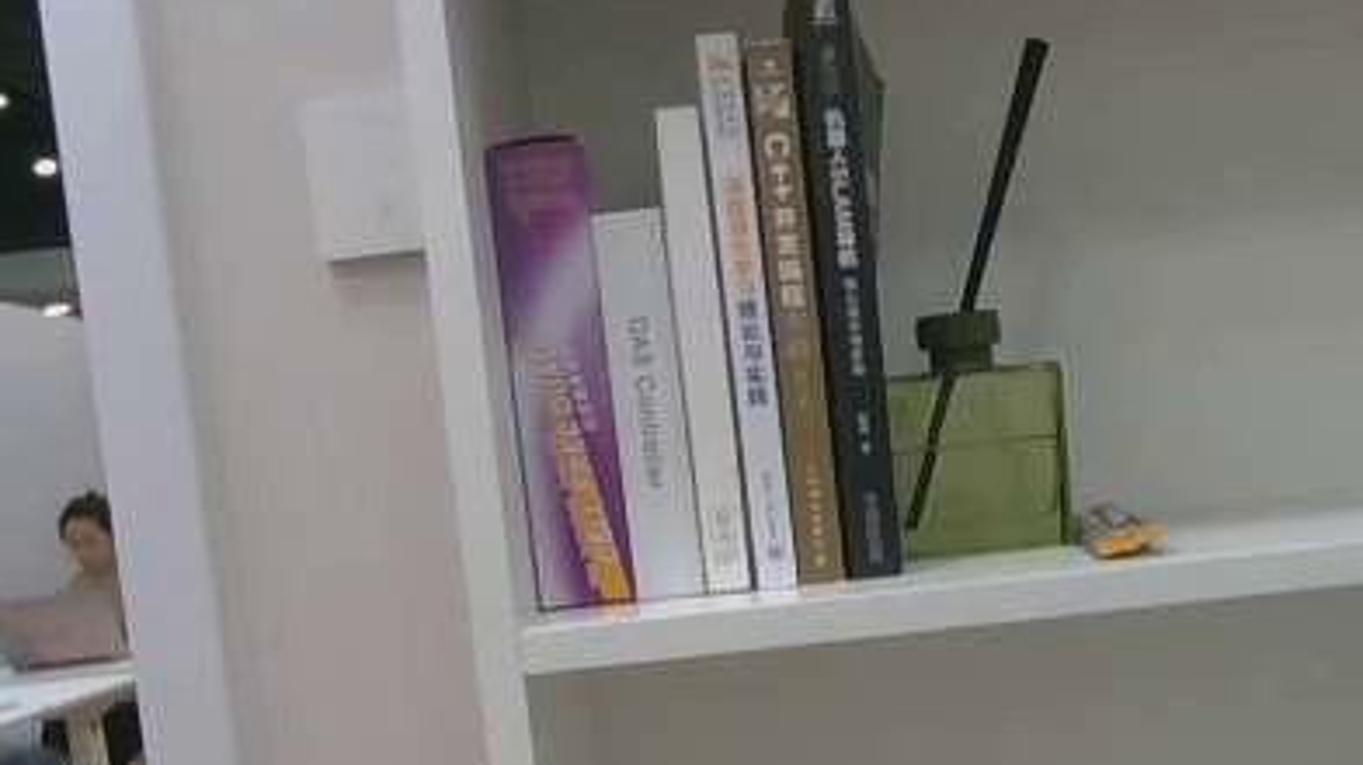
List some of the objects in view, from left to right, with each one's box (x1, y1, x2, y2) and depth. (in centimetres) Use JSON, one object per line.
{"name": "white wall switch", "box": [299, 87, 424, 264], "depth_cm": 76.3}
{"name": "purple book", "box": [487, 136, 633, 609], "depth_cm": 58.8}
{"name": "white book", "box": [595, 209, 702, 602], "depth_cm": 59.2}
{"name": "white book", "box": [657, 104, 755, 595], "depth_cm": 59.0}
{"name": "white book", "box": [695, 35, 796, 588], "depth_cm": 58.1}
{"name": "brown book", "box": [744, 38, 845, 584], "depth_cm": 59.2}
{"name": "green glass bottle", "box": [887, 309, 1071, 560], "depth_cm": 66.2}
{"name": "small orange object", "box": [1078, 504, 1168, 560], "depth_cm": 61.9}

